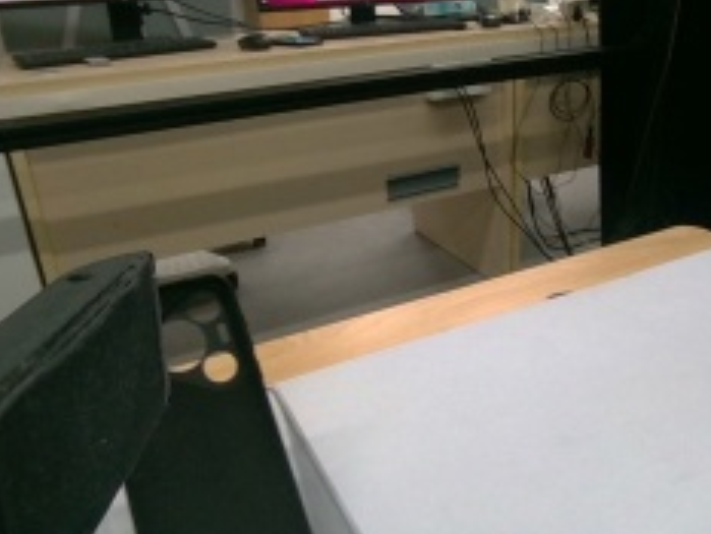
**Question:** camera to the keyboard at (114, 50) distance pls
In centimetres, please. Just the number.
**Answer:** 150.3

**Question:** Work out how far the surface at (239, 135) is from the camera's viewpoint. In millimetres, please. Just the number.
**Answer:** 1472

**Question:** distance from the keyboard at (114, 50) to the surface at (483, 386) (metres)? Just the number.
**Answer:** 1.338

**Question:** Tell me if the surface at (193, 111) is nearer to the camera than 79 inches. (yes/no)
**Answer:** yes

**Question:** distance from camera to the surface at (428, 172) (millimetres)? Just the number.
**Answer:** 1687

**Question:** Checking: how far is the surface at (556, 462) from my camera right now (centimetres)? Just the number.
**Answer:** 39.9

